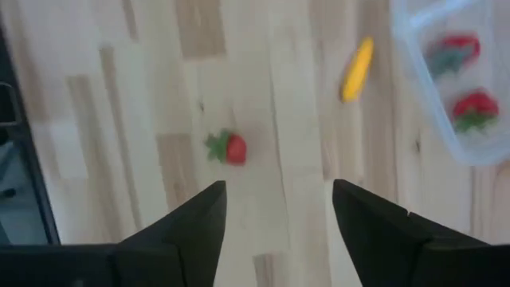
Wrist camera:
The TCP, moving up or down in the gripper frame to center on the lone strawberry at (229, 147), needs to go 0.04 meters down.
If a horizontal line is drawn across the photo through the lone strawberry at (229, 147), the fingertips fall below it.
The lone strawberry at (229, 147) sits 0.16 meters from the gripper's fingertips.
